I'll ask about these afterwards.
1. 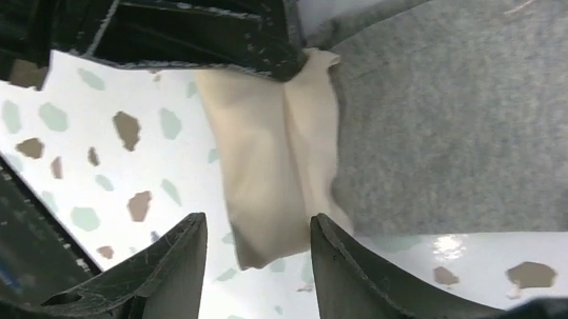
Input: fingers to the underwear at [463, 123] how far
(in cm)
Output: 8.2 cm.
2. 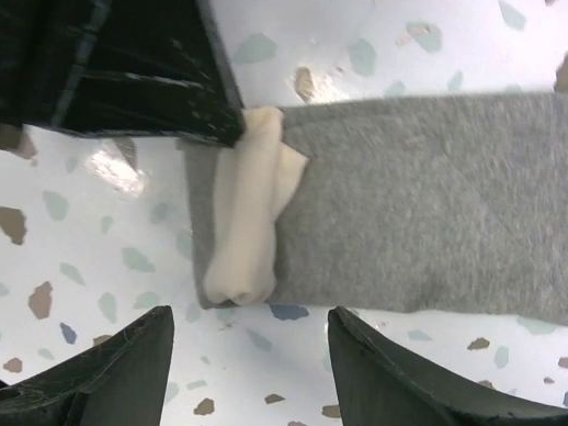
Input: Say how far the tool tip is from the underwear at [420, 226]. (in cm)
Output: 9.8 cm.
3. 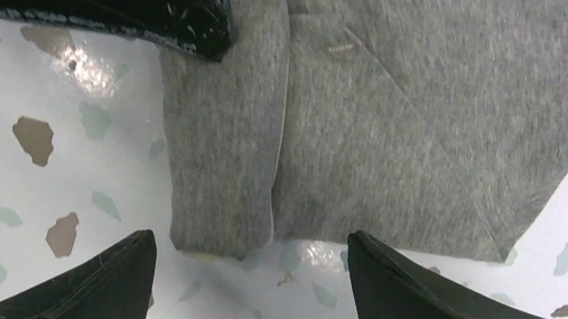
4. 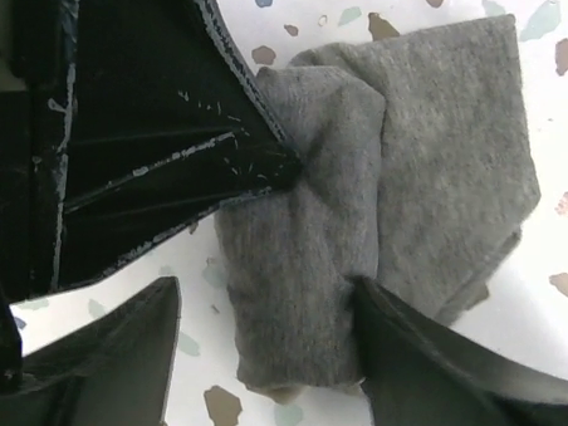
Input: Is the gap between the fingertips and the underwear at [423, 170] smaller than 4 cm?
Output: No.
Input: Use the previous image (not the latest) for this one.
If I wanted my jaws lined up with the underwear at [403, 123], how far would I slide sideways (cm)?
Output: Right 5.8 cm.
